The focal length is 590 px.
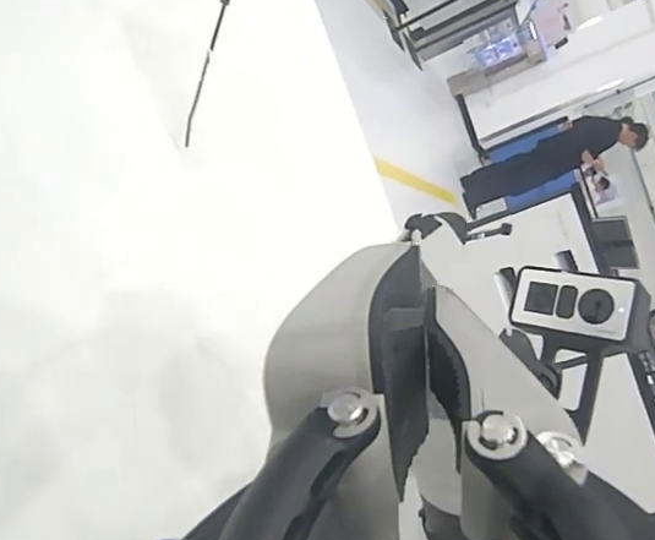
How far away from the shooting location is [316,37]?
0.615 metres

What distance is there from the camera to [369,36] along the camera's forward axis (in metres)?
3.039

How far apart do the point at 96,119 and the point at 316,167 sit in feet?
0.786

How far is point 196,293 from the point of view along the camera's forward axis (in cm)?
31.3

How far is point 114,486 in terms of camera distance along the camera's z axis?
0.759ft

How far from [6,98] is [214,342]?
0.469 feet

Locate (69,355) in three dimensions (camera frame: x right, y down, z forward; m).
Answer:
(-0.100, 0.034, 0.236)

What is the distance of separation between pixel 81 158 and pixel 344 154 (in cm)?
33.6

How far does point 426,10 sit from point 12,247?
4045mm

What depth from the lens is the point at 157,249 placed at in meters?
0.300

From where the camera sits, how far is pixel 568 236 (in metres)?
1.119

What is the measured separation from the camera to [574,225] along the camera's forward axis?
3.664 ft

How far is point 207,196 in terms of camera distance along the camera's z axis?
13.85 inches

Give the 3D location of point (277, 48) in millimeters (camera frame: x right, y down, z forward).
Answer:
(-42, -199, 517)

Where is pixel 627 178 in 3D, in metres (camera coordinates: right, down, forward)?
(2.656, -0.819, 4.561)

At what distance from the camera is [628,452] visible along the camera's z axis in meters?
0.922

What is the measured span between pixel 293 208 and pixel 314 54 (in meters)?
0.233

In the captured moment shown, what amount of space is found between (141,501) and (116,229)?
0.123m
